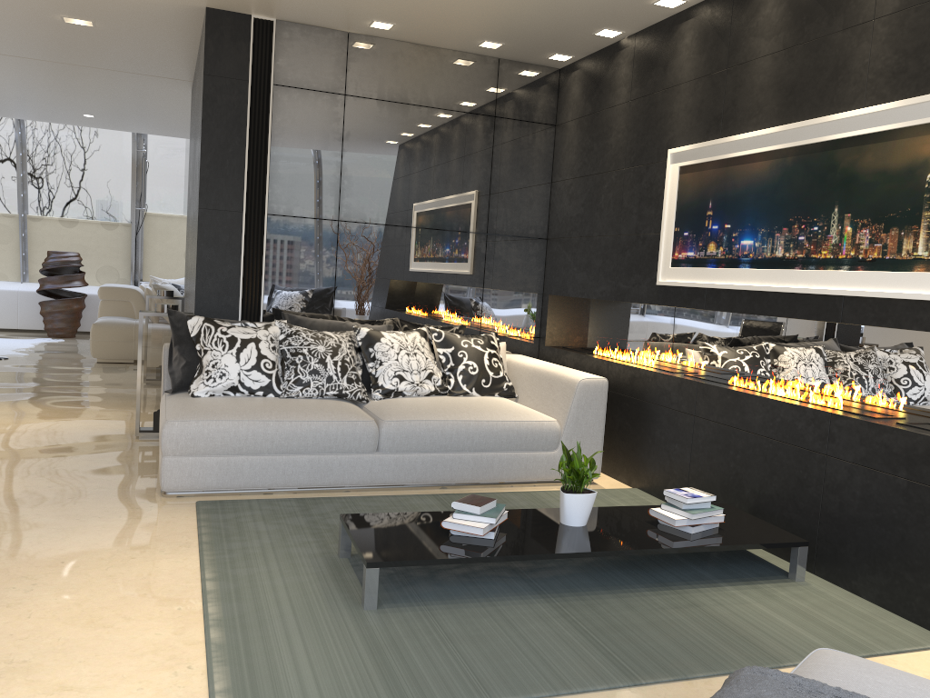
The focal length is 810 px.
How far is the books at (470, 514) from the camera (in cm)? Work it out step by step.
Endpoints: (443, 519), (506, 519)
Actual span ~ 26.3 cm
Span in the image = 506 - 443 = 63 px
Distance = focal length * actual span / span in the image = 810 * 26.3 / 63 = 338.1 cm
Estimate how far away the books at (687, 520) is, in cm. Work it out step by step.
Endpoints: (649, 513), (725, 516)
Actual span ~ 34.3 cm
Span in the image = sqrt((725 - 649)**2 + (516 - 513)**2) = 76 px
Distance = focal length * actual span / span in the image = 810 * 34.3 / 76 = 365.6 cm
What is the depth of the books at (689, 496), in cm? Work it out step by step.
Endpoints: (664, 495), (715, 495)
Actual span ~ 23.2 cm
Span in the image = 715 - 664 = 51 px
Distance = focal length * actual span / span in the image = 810 * 23.2 / 51 = 368.5 cm
